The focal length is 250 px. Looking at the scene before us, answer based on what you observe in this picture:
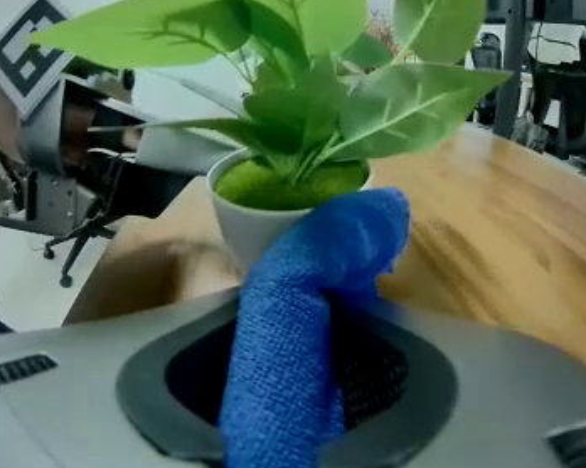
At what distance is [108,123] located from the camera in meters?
0.131

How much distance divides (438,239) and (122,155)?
253 millimetres

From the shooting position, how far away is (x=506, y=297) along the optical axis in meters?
0.152

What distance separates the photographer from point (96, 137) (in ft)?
0.444

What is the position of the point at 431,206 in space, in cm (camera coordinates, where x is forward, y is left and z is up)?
(24.3, -14.3, 2.3)

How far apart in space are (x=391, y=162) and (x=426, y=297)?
22.1cm

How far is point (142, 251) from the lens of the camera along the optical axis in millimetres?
219

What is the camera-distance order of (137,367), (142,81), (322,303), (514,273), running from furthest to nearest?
(142,81), (514,273), (322,303), (137,367)

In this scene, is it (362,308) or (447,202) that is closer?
(362,308)

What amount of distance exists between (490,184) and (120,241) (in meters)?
0.417

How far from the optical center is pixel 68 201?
13.6 centimetres

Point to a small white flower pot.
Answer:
(250,223)

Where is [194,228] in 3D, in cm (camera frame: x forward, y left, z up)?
(24.5, 9.7, 0.3)

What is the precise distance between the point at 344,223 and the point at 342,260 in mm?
15

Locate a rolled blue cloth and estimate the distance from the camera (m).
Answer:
[295, 361], 0.077 m

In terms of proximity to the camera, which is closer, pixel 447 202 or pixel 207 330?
pixel 207 330

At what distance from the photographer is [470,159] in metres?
0.315

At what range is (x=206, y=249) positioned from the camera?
0.725 ft

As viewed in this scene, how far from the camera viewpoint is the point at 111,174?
170 mm
